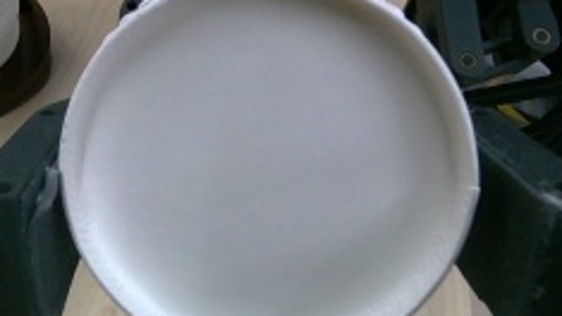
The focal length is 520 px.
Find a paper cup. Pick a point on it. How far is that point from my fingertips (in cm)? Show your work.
Where the fingertips would meet: at (253, 132), depth ≈ 11.4 cm
Paper cup: at (269, 171), depth ≈ 8.0 cm
Forward = object depth − fingertip depth = 8.0 − 11.4 = -3.4 cm
Right of the fingertips ≈ 0.0 cm
Down from the fingertips ≈ 0.4 cm
Straight-line distance = √(forward² + right² + down²) = √((-3.4)² + 0.0² + 0.4²) = 3.4 cm
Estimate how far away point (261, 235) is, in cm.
8.1
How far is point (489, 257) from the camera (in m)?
0.08
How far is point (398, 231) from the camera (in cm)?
8.0
